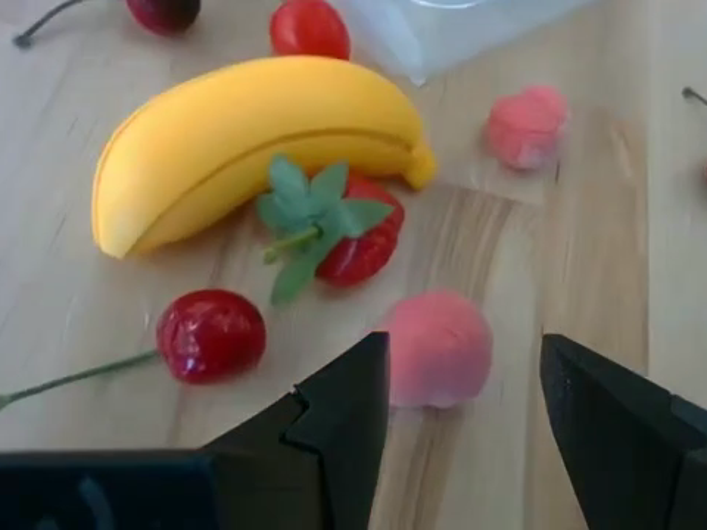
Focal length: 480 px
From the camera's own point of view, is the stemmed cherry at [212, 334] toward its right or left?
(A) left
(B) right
(A) left
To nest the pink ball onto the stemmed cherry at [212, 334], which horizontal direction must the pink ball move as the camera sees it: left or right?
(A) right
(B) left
(B) left
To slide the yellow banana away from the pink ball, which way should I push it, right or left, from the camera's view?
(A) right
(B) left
(B) left
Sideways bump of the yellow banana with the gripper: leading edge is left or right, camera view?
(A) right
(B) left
(B) left
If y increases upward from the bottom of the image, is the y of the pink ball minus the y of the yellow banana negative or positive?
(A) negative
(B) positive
(A) negative
